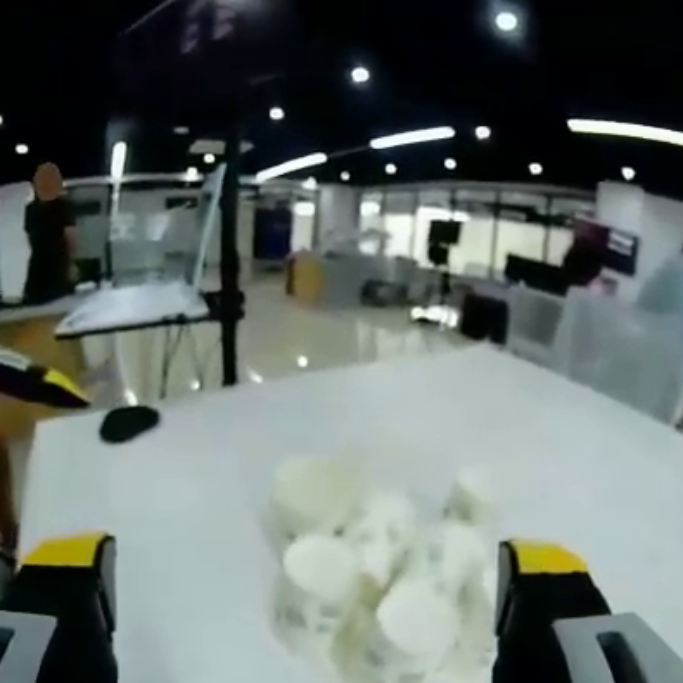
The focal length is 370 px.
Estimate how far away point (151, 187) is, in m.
4.700
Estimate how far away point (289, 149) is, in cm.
482.9
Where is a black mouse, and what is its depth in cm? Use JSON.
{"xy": [123, 422], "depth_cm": 49.5}
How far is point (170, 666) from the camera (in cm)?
19.6
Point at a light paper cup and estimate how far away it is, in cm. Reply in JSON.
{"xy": [315, 491], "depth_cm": 29.4}
